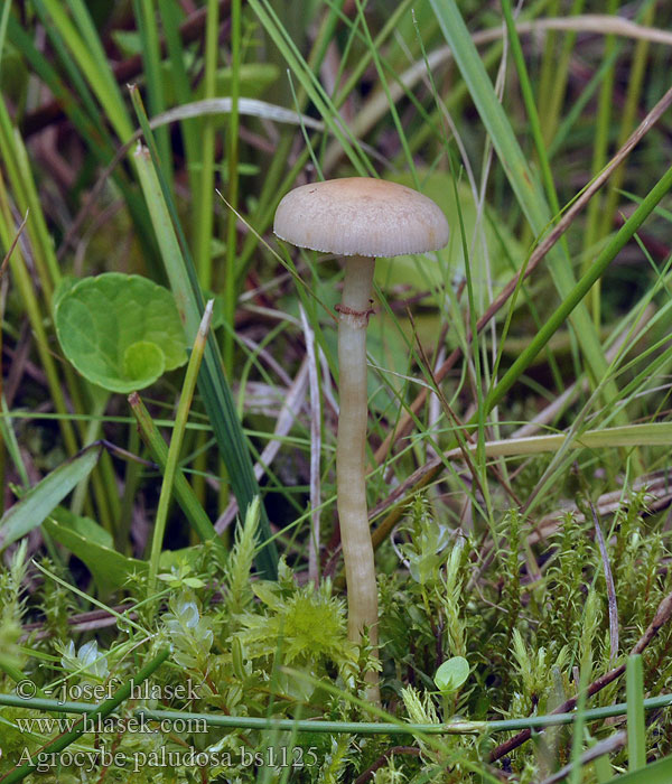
The actual length of the mushroom cap at column 361, row 217 is close to 25mm.
The estimate for the length of the mushroom stem at column 356, row 455 is 70mm.
Edge to edge, the mushroom stem at column 356, row 455 spans 4mm.
Measured from the camera, the farther of the mushroom cap at column 361, row 217 and the round green leaf at column 119, row 329 is the round green leaf.
At full length, the mushroom at column 358, row 240 measures close to 79mm.
The real-world width of the round green leaf at column 119, row 329 is close to 22mm.
